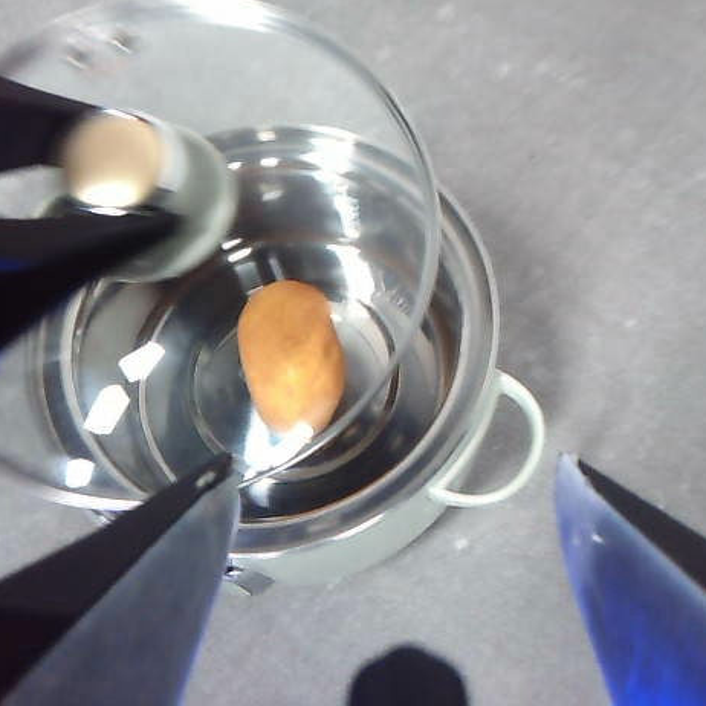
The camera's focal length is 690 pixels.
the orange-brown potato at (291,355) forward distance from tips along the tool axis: 0.22 metres
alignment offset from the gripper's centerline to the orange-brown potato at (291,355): Left by 0.06 metres; down by 0.07 metres
